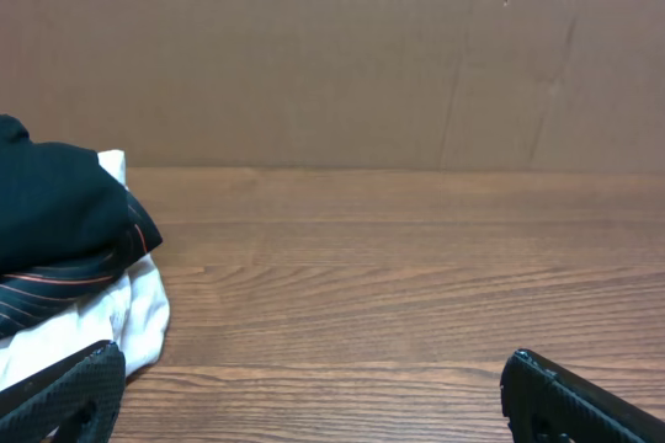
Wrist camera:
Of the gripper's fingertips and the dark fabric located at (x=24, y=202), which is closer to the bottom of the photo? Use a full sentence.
The gripper's fingertips are nearer the bottom of the photo than the dark fabric located at (x=24, y=202).
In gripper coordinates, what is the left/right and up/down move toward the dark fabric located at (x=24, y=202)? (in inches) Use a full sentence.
It's 7.0 in to the left and 0.9 in down in the gripper's frame.
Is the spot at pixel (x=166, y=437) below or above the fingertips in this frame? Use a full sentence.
The spot at pixel (x=166, y=437) appears below the fingertips in the frame.
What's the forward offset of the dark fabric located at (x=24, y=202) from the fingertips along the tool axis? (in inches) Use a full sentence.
The approach-axis offset between the TCP and the dark fabric located at (x=24, y=202) is 5.9 in.
